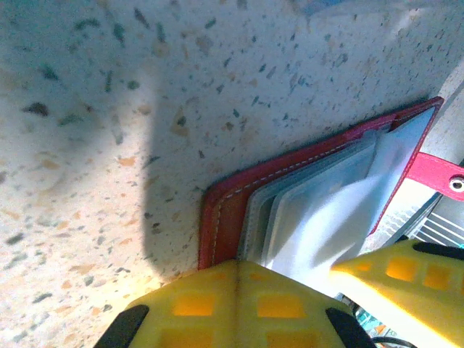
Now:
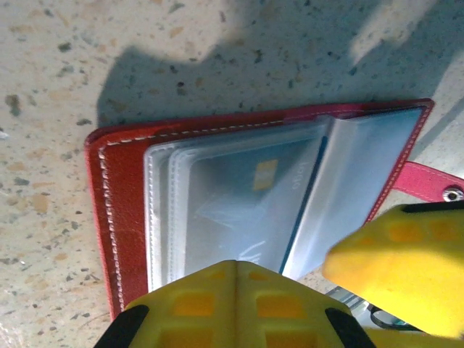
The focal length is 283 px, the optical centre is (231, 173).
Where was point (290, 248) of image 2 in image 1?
hidden
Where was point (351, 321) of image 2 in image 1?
on the gripper
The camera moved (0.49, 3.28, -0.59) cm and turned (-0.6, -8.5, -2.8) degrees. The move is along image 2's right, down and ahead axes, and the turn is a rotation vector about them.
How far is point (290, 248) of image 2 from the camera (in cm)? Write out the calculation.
Match in image 1: hidden, so can't triangulate
Depth by eye ≈ 13.2 cm
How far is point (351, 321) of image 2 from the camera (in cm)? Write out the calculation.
Match in image 1: it moves with the camera, so can't triangulate
Depth by eye ≈ 5.9 cm
